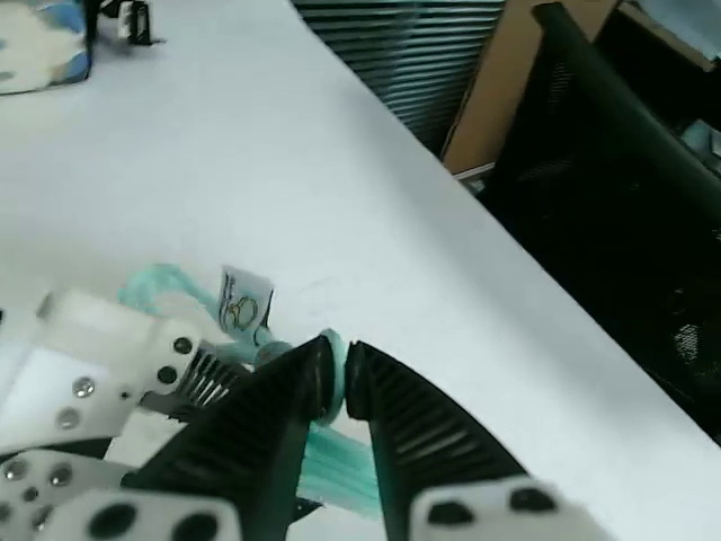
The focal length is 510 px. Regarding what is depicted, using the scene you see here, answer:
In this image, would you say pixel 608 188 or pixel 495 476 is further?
pixel 608 188

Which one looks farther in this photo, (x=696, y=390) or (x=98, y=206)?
(x=696, y=390)

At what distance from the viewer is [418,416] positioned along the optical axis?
0.10 meters

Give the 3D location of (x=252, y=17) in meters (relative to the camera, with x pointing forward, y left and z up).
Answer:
(0.656, 0.152, 0.326)

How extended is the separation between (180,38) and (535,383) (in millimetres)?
533

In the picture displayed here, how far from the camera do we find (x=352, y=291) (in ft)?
1.49

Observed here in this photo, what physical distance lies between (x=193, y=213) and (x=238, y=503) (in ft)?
1.31

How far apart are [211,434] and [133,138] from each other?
0.45 metres

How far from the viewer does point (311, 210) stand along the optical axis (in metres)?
0.49

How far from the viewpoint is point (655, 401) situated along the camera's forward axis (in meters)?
0.50

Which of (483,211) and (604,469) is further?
(483,211)

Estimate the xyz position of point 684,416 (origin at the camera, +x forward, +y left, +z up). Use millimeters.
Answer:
(499, -307, -143)

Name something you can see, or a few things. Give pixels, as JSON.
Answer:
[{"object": "white tag", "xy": [242, 307]}]

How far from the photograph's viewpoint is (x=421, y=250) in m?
0.51

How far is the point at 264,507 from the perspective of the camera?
0.08 meters

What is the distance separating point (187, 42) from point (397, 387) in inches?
23.22

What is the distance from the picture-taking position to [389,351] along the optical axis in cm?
42.9

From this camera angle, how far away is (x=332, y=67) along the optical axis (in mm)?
652
